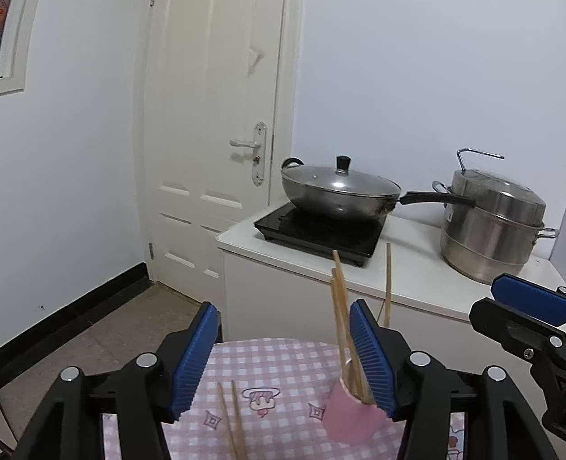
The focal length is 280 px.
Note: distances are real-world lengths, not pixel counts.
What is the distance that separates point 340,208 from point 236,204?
69.0 centimetres

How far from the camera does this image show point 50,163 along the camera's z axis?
3.167ft

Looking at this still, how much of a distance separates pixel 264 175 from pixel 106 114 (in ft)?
3.160

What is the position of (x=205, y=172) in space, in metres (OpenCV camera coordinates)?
(-0.357, -0.265, 1.237)

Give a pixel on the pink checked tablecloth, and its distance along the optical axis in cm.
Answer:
[282, 453], 26.2 cm

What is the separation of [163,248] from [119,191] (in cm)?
43.4

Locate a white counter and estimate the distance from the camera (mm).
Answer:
(416,269), 586 mm

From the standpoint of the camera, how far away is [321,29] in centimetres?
80.4

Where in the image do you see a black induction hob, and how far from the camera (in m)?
(318, 233), 0.633 m

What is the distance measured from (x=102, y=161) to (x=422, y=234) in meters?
1.539

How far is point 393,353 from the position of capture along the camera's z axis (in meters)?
0.084

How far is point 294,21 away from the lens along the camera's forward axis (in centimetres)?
81.9

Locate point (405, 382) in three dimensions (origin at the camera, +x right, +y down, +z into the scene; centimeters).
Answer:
(3.8, 4.7, 7.1)

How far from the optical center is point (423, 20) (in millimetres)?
640

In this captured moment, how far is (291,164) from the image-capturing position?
35.39 inches

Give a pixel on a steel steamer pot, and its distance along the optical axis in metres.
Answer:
(493, 224), 0.482 metres

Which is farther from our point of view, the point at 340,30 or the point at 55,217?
the point at 55,217

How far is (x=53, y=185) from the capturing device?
1012mm

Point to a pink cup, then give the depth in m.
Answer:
[349, 422], 0.254 m

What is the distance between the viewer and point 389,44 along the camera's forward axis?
0.727 m

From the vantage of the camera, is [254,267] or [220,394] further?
[254,267]

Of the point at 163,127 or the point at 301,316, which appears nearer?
the point at 301,316

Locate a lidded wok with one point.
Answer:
(340, 188)
